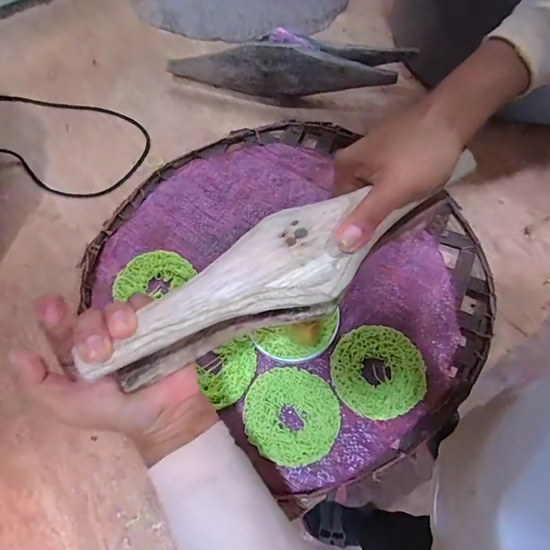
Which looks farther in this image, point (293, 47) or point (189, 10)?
point (189, 10)

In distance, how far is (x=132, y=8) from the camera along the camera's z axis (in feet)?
1.930

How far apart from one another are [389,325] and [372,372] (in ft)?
0.164

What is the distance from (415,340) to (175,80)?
42.8 centimetres

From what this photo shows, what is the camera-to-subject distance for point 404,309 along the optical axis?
39.8 cm

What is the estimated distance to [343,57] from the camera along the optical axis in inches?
17.81

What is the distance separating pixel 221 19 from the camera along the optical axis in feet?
1.907

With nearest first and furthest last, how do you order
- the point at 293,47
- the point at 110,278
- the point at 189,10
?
the point at 110,278 < the point at 293,47 < the point at 189,10

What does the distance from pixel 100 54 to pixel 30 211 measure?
24.6cm

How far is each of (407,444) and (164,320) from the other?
0.236m

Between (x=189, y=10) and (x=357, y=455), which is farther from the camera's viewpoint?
(x=189, y=10)

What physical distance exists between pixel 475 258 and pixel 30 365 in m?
0.397

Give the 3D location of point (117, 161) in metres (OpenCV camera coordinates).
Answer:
(-0.183, -0.132, 0.483)

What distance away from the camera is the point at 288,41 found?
0.461 meters

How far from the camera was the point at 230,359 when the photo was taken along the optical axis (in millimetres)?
374

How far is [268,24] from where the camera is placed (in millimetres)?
580

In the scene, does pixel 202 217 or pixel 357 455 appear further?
pixel 202 217

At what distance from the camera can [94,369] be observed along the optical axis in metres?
0.229

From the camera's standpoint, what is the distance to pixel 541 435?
0.860 feet

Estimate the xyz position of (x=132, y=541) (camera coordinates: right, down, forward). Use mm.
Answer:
(-112, 210, 328)

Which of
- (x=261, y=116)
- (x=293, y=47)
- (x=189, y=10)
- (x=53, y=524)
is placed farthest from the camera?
(x=189, y=10)

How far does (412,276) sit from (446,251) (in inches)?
2.11

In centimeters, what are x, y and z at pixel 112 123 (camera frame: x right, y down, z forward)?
(-19.8, -18.4, 50.6)
